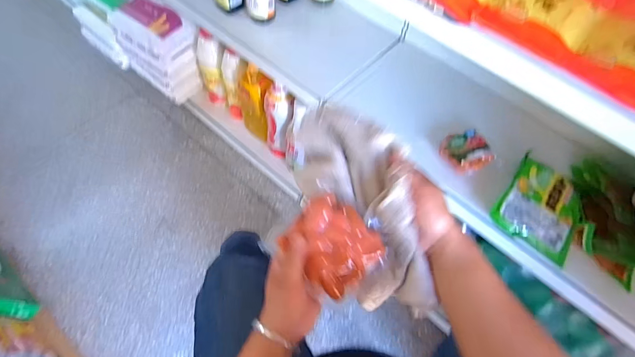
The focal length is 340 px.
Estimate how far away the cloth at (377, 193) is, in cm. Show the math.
Endpoints: (320, 103), (382, 304)
Actual span: about 23.7 cm
Span in pixels = sqrt((382 - 320)^2 + (304 - 103)^2) = 210 px
Depth = focal length * actual span / span in pixels = 340 * 23.7 / 210 = 38.4 cm
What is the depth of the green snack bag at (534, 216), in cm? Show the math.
Endpoints: (492, 209), (566, 258)
Actual span: about 16.3 cm
Span in pixels = sqrt((566 - 492)^2 + (258 - 209)^2) = 89 px
Depth = focal length * actual span / span in pixels = 340 * 16.3 / 89 = 62.3 cm
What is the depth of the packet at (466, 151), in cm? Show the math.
Endpoints: (445, 160), (486, 140)
Actual span: about 9.0 cm
Span in pixels = sqrt((486 - 445)^2 + (160 - 140)^2) = 46 px
Depth = focal length * actual span / span in pixels = 340 * 9.0 / 46 = 66.5 cm
